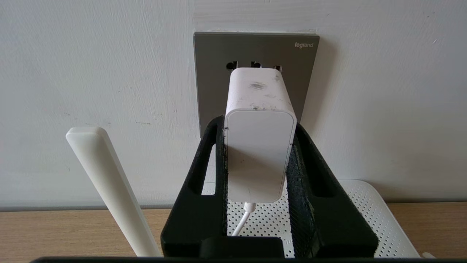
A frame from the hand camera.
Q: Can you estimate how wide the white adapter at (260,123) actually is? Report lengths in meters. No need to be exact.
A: 0.03 m
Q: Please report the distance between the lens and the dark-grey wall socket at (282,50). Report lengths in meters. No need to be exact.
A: 0.16 m
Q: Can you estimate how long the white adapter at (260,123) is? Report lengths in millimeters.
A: 68 mm
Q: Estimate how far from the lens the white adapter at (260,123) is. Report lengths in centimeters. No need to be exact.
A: 9 cm
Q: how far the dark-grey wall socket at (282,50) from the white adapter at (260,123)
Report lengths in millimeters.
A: 95 mm
